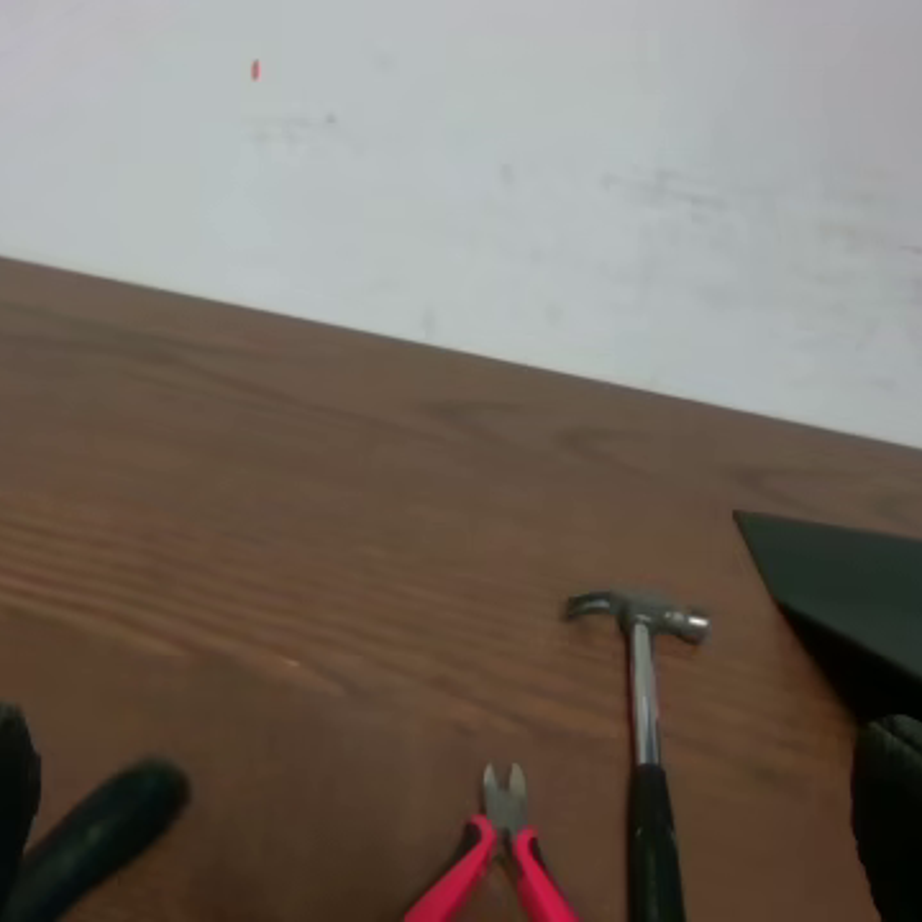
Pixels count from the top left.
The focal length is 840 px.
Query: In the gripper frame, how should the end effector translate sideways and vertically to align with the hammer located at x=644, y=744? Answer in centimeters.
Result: 7.5 to the right, then 16.6 down
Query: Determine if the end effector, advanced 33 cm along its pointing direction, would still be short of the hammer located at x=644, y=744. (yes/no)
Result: no
